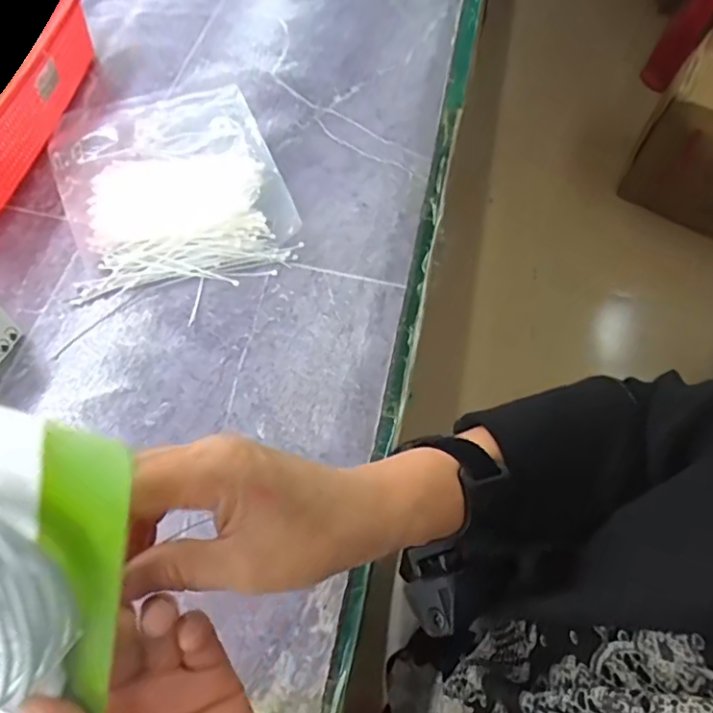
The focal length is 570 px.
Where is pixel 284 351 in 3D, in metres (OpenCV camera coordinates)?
(-0.058, -0.004, 0.469)

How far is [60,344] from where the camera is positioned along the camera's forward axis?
0.463m

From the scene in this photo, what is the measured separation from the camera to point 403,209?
552 mm

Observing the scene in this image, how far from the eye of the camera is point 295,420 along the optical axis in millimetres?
443

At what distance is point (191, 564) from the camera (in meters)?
0.235

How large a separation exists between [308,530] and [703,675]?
15.2cm

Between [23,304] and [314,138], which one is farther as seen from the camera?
[314,138]

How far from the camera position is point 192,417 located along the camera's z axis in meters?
0.437

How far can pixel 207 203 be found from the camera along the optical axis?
51.9 cm

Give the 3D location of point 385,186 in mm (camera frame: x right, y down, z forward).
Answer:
(29, -166, 564)

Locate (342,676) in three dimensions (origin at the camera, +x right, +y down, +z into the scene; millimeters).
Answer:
(-9, 201, 360)

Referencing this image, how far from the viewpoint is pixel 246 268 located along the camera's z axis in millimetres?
501

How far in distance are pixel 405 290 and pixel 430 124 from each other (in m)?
0.222

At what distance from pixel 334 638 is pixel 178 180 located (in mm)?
412

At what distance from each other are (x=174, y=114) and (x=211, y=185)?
12.8 cm

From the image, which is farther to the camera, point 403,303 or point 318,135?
point 318,135

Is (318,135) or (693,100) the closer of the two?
(318,135)

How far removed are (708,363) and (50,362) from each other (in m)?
1.743

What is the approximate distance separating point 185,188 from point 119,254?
8.7 cm

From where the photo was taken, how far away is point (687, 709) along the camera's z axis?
7.36 inches

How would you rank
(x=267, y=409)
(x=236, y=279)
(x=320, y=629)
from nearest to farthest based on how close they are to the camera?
(x=320, y=629) < (x=267, y=409) < (x=236, y=279)

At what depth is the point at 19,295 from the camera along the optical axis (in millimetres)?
481

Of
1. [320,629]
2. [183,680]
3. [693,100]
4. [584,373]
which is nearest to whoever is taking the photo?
[183,680]
